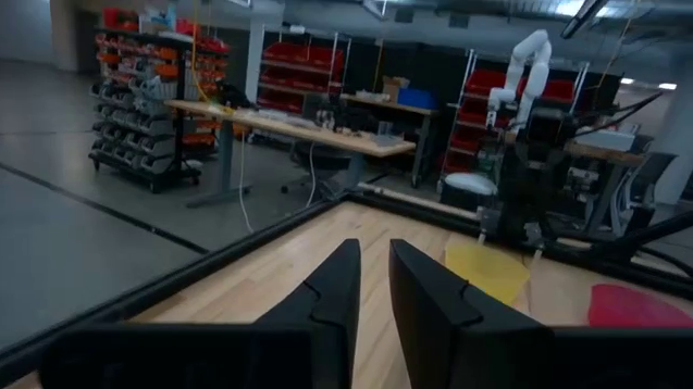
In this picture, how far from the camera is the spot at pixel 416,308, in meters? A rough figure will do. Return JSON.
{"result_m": 0.08}
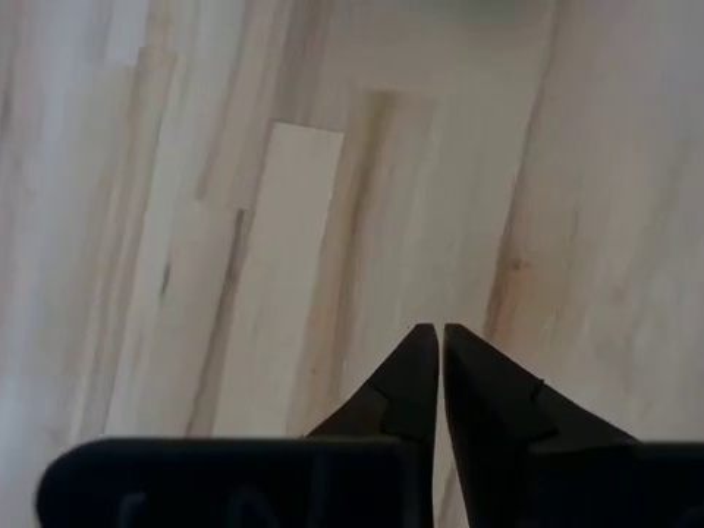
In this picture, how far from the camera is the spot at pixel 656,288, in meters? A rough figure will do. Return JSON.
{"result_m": 0.21}
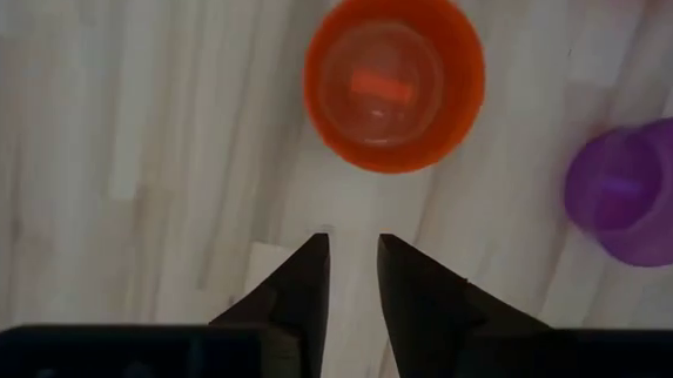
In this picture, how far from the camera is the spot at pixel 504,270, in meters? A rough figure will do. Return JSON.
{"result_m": 0.35}
